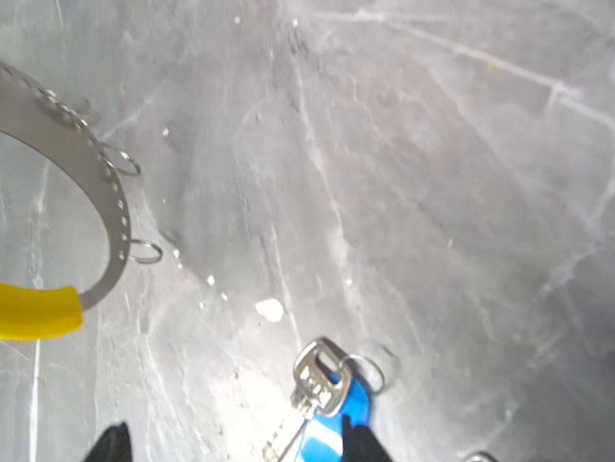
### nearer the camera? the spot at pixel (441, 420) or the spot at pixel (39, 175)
spot at pixel (441, 420)

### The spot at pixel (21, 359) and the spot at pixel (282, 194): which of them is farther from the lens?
spot at pixel (21, 359)

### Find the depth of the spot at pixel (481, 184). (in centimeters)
19.0

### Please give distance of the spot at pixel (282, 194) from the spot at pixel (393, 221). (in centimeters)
5.2

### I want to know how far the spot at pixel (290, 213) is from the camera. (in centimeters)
22.0

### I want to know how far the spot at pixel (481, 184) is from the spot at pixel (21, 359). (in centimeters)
27.3

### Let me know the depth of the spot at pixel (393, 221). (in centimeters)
20.0

